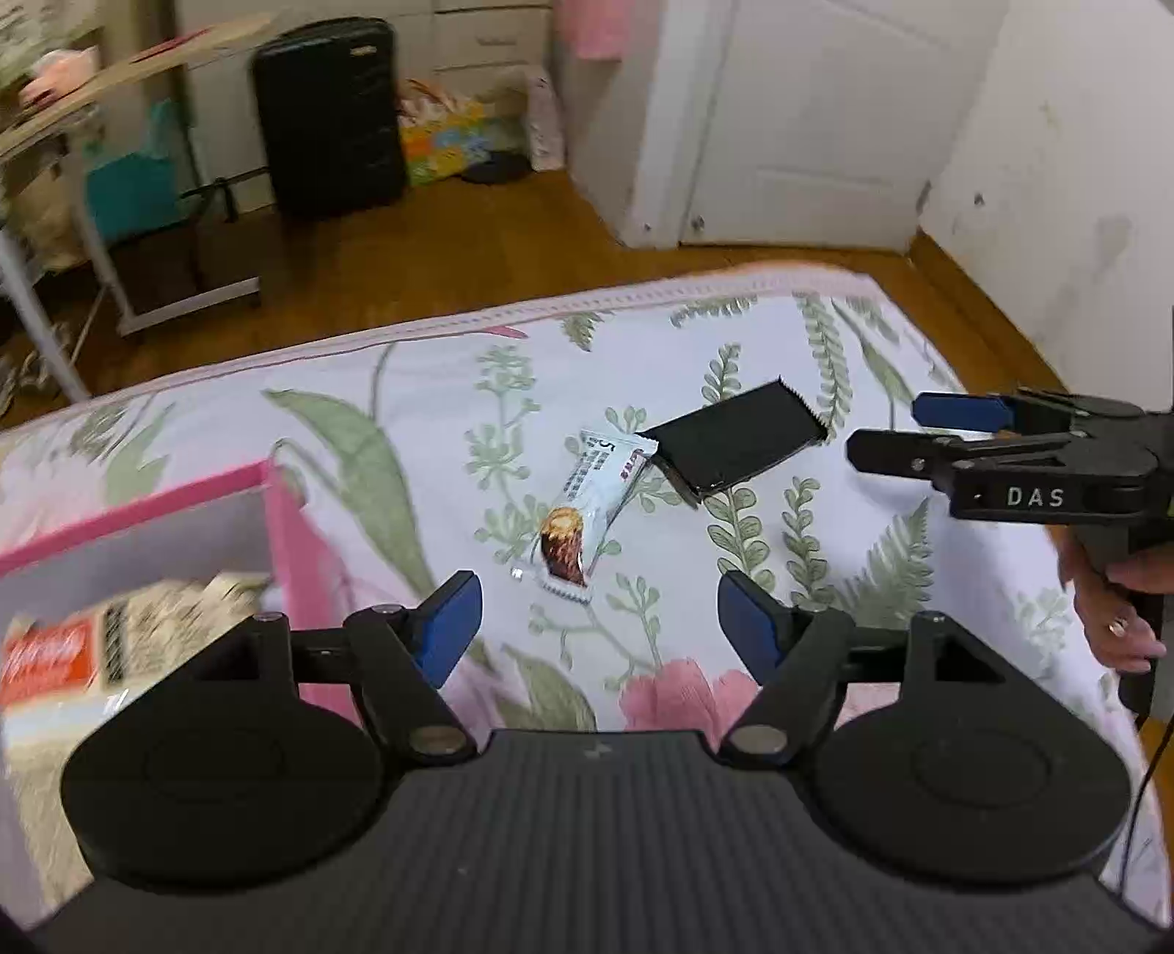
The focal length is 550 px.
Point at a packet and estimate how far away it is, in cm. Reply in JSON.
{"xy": [569, 541], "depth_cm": 29.1}
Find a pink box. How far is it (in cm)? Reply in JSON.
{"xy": [238, 521], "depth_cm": 21.2}
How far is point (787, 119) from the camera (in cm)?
107.4
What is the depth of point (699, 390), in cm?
38.8
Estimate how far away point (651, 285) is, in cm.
48.6
